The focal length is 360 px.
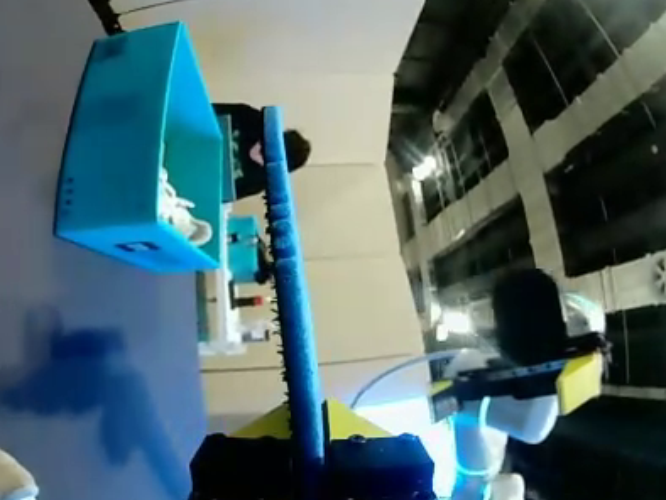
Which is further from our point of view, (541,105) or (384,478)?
(541,105)

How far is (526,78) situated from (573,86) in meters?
0.810

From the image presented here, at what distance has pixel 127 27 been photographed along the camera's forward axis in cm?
158.5

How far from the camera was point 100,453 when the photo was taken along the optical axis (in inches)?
13.50

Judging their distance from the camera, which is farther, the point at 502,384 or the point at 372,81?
the point at 372,81

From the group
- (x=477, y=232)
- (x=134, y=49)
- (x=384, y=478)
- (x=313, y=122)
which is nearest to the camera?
(x=384, y=478)

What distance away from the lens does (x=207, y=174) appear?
2.349 ft

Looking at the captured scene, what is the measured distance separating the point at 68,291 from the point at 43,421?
16.2 centimetres

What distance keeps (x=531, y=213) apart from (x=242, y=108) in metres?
3.643

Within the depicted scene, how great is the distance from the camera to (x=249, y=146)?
1.721 metres

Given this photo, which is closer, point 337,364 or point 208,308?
point 208,308

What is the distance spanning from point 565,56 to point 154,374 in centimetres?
462.0

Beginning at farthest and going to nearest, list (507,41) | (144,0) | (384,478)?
(507,41)
(144,0)
(384,478)

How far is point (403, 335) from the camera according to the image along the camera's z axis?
235.6 centimetres

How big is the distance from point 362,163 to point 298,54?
116.3cm

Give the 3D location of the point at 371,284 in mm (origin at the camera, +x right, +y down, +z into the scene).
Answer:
(271, 246, 2531)

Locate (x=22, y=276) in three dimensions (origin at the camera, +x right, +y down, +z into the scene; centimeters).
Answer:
(-30.9, 2.3, 25.8)

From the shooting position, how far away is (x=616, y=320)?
2.757 metres

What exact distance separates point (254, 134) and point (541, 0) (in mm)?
4251

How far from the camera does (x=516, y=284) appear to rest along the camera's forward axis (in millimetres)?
285

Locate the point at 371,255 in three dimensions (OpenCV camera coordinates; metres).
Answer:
(0.282, 0.043, 2.642)

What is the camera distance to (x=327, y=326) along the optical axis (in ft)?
7.698

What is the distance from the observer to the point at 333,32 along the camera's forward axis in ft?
6.431
